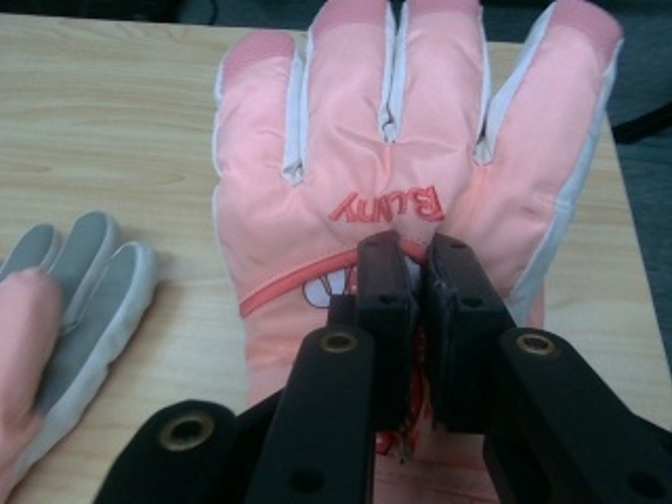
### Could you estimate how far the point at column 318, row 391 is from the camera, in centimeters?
6.1 cm

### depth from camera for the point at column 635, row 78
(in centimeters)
125.7 cm

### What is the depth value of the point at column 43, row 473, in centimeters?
21.3 cm

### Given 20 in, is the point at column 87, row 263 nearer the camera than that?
Yes

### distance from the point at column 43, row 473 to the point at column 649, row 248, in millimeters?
1092 mm

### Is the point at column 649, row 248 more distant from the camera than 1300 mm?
No

